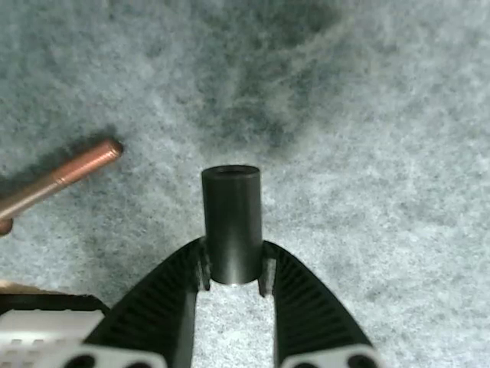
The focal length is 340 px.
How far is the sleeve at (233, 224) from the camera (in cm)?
11.5
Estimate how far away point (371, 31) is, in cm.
13.2
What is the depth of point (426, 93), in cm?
14.0
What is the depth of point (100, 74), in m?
0.137
